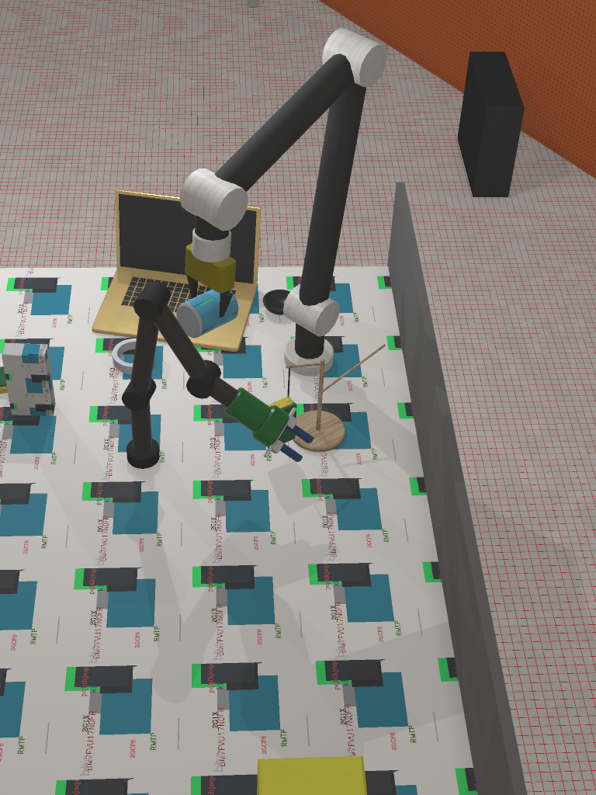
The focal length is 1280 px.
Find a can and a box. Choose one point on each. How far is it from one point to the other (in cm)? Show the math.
Can: pixel (205, 314), depth ≈ 251.7 cm
Box: pixel (29, 379), depth ≈ 276.2 cm
Difference in the image plane ≈ 41.9 cm
Depth difference = 276.2 - 251.7 = 24.5 cm
Straight-line distance = sqrt(difference in the image plane^2 + depth difference^2) = sqrt(41.9^2 + 24.5^2) = 48.5 cm
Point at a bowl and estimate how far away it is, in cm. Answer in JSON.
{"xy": [275, 300], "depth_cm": 315.0}
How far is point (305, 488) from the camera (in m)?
2.712
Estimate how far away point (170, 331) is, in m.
2.454
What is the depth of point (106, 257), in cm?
437.4
